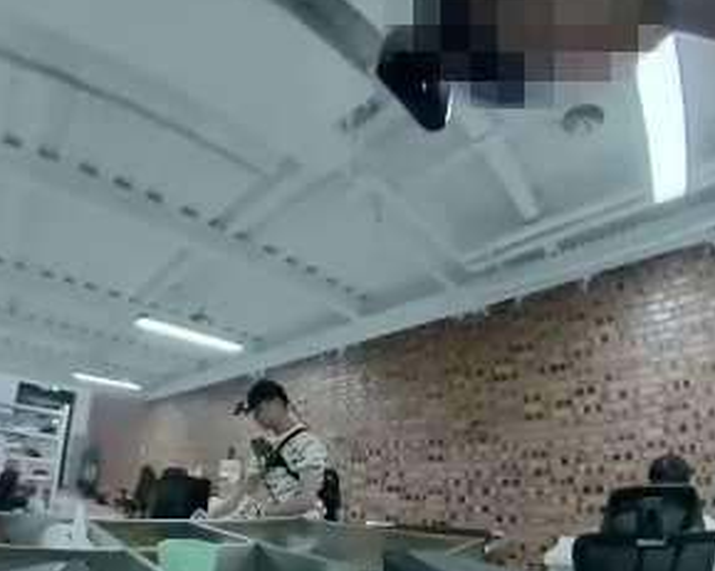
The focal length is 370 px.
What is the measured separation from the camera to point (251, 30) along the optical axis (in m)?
1.202

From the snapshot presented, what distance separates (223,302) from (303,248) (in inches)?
48.41

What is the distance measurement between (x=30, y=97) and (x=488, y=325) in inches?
129.30

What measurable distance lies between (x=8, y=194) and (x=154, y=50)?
5.877 feet

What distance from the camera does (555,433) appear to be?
2322 millimetres

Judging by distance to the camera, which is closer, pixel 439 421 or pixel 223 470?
pixel 439 421

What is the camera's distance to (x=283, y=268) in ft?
10.053

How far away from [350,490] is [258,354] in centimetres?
210.2

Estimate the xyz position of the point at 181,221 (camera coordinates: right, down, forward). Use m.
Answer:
(-1.169, -0.488, 2.405)

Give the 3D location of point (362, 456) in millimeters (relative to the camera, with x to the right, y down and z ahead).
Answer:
(101, 1502, 3144)

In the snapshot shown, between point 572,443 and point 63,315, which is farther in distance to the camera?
point 63,315

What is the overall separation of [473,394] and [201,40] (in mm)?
2704

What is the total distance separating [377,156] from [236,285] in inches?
72.23

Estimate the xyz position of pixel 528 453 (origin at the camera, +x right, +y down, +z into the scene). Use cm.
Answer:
(120.3, 105.6, 236.8)

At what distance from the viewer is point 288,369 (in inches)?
166.73

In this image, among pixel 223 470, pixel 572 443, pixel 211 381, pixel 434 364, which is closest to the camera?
pixel 572 443

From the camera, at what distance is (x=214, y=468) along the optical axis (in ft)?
13.049

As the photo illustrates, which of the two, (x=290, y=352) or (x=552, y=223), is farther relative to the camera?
(x=290, y=352)

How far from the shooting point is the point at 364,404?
11.024 ft

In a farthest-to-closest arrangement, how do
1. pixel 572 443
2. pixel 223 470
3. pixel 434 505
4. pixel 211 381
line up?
1. pixel 211 381
2. pixel 223 470
3. pixel 434 505
4. pixel 572 443

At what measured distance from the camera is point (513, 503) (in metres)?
2.267

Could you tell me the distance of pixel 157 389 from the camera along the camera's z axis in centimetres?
435.6

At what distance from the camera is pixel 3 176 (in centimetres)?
157.5
